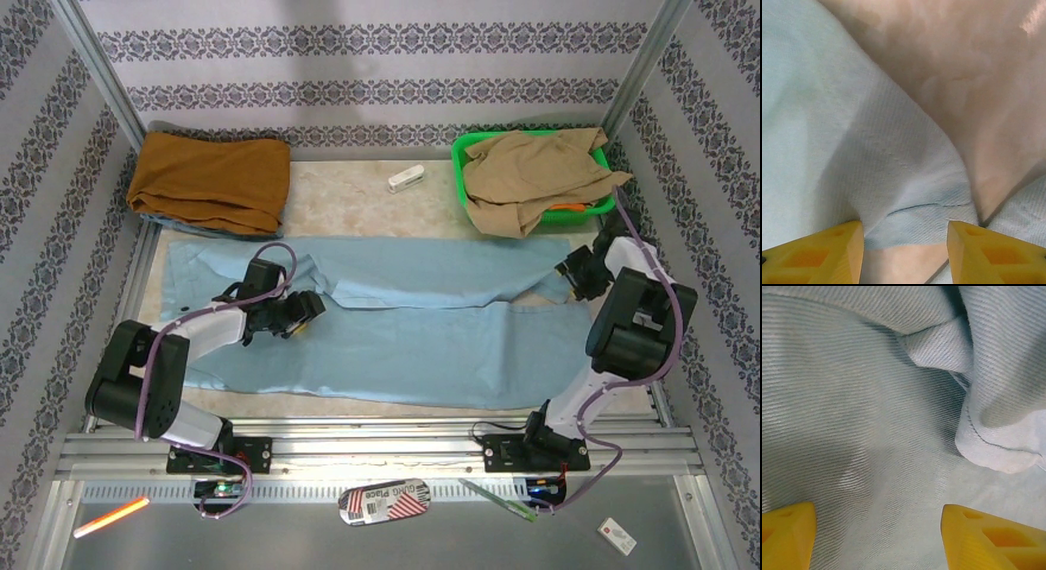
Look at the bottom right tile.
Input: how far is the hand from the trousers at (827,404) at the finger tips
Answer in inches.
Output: 1.9 inches
